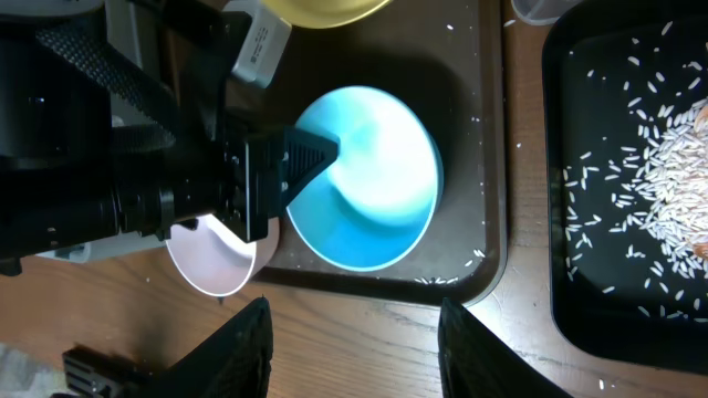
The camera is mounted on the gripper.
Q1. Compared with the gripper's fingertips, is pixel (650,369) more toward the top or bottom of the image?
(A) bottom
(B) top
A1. (A)

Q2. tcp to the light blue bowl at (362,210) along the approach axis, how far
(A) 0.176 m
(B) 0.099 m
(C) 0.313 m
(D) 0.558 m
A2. (A)

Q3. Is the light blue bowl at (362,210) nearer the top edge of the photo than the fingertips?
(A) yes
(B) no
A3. (A)

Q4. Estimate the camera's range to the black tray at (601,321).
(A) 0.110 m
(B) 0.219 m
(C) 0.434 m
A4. (B)

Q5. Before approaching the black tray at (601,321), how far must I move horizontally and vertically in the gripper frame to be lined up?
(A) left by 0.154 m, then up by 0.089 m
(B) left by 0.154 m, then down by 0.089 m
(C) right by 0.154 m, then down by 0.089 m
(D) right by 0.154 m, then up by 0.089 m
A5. (C)

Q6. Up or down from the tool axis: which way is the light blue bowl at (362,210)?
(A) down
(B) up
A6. (A)

